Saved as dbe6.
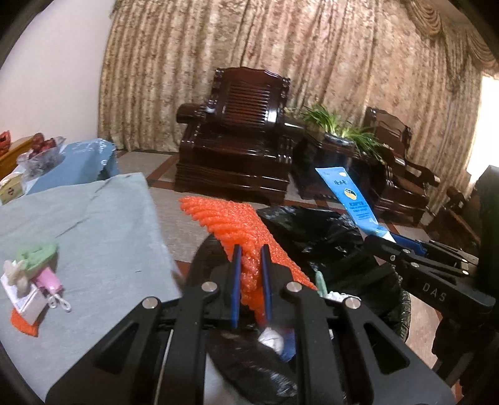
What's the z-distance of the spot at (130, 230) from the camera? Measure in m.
0.3 m
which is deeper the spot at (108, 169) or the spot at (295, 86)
The spot at (295, 86)
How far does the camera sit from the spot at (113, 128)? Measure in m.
1.8 m
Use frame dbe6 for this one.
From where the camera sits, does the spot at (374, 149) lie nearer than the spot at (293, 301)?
Nope
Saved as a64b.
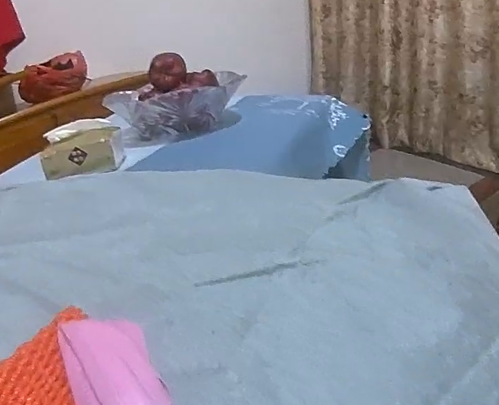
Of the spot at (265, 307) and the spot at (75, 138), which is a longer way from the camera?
The spot at (75, 138)
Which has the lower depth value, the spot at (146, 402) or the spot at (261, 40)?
The spot at (146, 402)
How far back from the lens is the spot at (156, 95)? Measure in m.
0.7 m
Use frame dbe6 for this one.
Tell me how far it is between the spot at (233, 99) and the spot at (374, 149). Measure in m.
1.4 m
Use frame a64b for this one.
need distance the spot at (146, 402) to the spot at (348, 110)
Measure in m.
0.9 m
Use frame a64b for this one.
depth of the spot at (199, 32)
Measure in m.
2.0 m
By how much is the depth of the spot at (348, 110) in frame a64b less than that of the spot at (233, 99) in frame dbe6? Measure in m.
0.6 m
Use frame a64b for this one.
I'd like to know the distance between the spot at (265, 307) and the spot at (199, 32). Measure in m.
2.0 m
